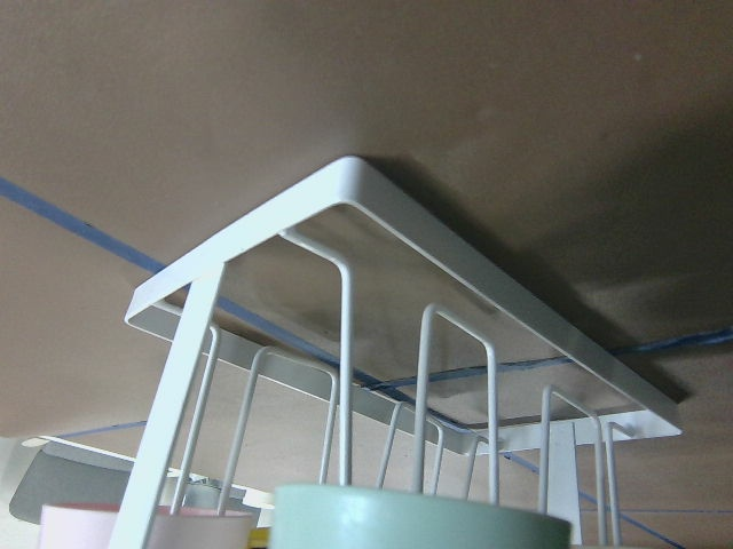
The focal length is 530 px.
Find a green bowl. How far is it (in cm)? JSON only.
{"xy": [335, 517], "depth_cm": 9.5}
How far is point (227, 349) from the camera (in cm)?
24.1
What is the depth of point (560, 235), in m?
0.15
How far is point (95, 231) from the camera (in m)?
0.18
